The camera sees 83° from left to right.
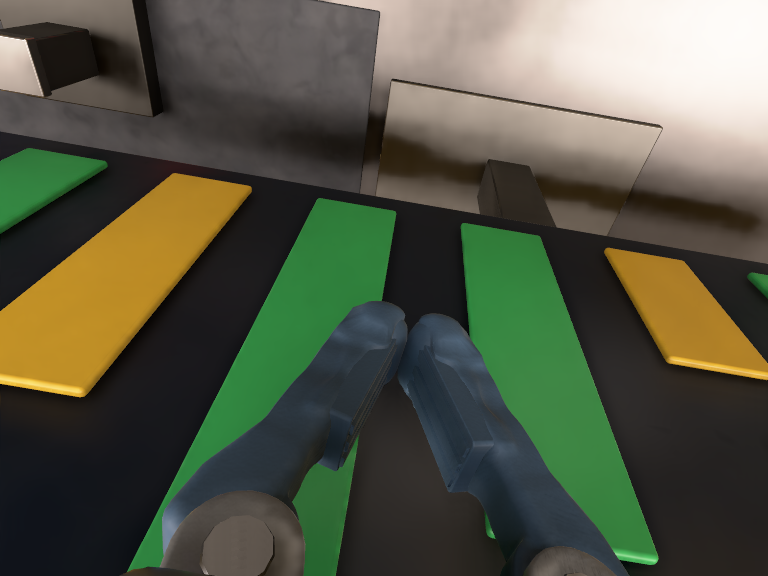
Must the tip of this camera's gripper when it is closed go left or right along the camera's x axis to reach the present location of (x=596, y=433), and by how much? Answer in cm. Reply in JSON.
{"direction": "right", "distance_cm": 7.9}

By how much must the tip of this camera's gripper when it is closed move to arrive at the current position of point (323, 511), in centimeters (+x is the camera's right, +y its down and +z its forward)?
(-2.4, 5.5, 1.1)

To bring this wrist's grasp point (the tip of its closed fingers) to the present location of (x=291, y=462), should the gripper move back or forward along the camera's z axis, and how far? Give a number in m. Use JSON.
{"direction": "back", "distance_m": 0.049}

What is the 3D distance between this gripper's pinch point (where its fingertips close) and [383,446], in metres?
0.060

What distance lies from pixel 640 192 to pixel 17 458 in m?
0.602

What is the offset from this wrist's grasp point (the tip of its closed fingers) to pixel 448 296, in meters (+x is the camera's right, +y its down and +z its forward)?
(0.030, -0.009, 0.118)

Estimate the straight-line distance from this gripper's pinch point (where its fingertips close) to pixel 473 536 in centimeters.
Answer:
7.3

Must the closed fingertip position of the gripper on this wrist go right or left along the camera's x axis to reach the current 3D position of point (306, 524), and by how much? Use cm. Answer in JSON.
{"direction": "left", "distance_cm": 2.8}

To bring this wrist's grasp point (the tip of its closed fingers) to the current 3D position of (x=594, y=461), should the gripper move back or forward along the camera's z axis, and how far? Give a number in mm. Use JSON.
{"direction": "forward", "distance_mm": 39}

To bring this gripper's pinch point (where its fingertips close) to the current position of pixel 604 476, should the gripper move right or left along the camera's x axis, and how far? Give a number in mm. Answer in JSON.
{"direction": "right", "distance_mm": 74}

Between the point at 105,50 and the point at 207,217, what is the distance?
354 mm

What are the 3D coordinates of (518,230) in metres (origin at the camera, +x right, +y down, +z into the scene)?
(0.097, -0.041, 0.314)

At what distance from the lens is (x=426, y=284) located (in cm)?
24.6

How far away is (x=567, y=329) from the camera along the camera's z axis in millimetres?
221

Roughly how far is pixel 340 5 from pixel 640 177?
388 millimetres

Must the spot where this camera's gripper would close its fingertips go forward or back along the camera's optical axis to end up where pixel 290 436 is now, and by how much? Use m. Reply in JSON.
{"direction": "back", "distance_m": 0.045}

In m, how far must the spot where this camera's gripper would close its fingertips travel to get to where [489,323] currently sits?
0.105

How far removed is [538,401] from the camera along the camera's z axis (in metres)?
0.180

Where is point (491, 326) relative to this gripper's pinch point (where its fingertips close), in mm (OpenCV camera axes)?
(48, 5, 92)

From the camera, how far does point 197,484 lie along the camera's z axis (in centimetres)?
6.6
